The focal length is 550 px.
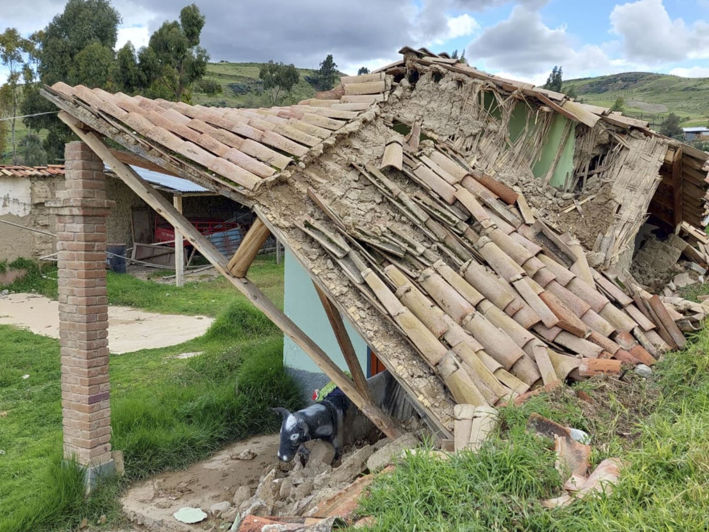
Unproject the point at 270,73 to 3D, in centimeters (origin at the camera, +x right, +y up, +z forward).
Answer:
(-536, 1227, 3534)

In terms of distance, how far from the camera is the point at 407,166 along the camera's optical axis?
17.8ft

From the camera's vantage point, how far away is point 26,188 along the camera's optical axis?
15.4 meters

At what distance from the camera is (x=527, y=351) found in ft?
13.3

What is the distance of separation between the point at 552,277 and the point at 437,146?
6.91 ft

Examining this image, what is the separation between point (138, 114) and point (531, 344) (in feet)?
12.8

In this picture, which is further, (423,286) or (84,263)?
(84,263)

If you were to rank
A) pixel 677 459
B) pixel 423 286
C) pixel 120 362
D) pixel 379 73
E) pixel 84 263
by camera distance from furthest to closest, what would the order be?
pixel 120 362 → pixel 379 73 → pixel 84 263 → pixel 423 286 → pixel 677 459

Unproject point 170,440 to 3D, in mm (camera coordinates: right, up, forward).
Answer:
(-2158, -2053, 6553)

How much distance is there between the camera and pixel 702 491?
252 cm

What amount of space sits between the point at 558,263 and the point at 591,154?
1.69 meters

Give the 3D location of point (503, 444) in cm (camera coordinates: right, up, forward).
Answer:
(84, -100, 306)

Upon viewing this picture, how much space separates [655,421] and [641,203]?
2789mm

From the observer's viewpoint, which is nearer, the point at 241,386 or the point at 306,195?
the point at 306,195

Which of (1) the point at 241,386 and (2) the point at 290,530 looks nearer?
(2) the point at 290,530

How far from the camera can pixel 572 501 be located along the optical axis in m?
2.67

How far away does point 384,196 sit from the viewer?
5056 mm

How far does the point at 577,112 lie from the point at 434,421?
12.4ft

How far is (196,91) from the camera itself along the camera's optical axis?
87.6 ft

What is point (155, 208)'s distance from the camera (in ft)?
16.5

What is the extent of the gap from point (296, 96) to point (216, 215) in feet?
91.0

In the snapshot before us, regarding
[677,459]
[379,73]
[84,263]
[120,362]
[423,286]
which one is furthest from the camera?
[120,362]

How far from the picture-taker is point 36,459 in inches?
257
